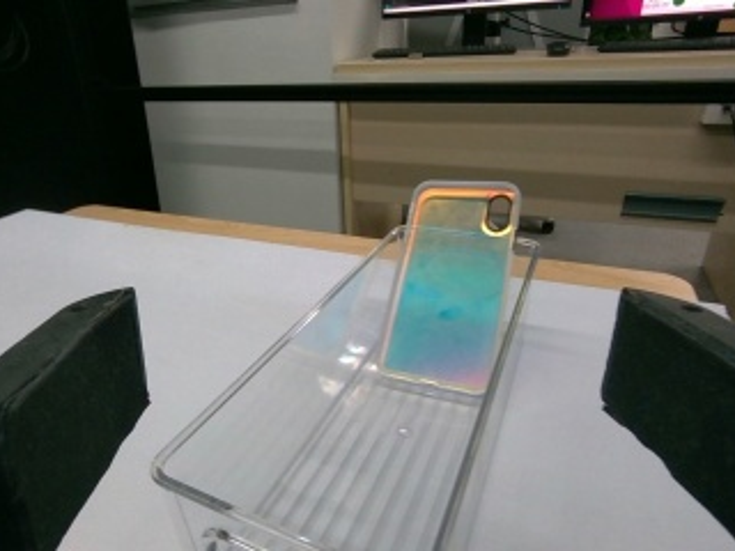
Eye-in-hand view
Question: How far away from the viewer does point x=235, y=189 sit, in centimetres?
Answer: About 177 cm.

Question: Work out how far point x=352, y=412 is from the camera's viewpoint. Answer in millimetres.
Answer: About 293 mm.

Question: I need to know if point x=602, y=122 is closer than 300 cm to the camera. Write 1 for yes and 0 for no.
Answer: 1

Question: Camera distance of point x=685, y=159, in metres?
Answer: About 1.29 m.

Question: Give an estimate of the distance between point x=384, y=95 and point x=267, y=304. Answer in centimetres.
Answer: About 87 cm.

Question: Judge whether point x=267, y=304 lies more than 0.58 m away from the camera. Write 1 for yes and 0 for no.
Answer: 0

